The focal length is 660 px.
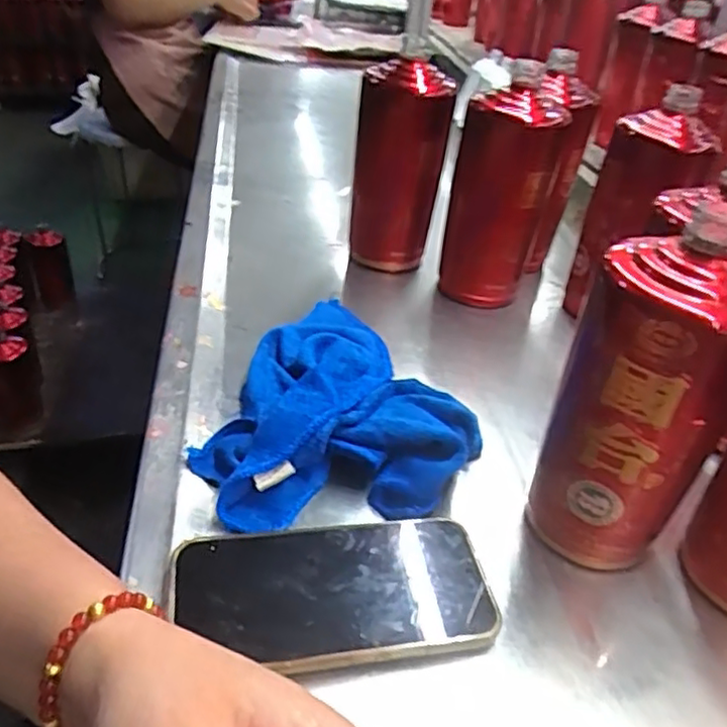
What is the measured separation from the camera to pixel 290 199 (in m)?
1.430

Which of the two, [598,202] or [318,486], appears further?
[598,202]

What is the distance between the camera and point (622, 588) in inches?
14.44

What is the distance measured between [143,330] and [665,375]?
1.437 meters

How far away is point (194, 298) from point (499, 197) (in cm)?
27.0

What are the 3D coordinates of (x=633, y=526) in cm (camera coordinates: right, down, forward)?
(14.1, 8.5, 34.3)

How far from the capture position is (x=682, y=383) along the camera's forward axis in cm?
28.5

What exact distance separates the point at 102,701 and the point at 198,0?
1.419 m

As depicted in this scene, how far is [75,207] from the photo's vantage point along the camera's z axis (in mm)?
2007

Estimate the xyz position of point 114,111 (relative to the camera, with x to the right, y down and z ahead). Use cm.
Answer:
(-55.3, -55.9, 149.4)

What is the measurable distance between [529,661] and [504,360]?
10.56 inches

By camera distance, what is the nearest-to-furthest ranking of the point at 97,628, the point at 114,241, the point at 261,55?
the point at 97,628 → the point at 261,55 → the point at 114,241

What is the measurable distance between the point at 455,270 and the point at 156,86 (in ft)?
3.454

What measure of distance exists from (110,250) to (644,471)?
1.817 meters

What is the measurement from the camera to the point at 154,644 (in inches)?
8.89

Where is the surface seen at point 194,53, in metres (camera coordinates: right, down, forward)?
(-0.339, -0.622, 1.349)

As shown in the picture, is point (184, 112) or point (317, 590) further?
point (184, 112)

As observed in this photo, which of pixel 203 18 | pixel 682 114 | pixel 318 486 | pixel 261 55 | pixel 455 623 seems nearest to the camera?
pixel 455 623

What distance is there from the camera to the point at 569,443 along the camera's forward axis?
0.343 metres

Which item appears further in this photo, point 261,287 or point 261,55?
point 261,287

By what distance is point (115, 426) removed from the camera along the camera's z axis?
4.100 feet

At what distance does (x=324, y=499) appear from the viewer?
398mm

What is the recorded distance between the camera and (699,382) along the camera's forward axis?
0.937ft
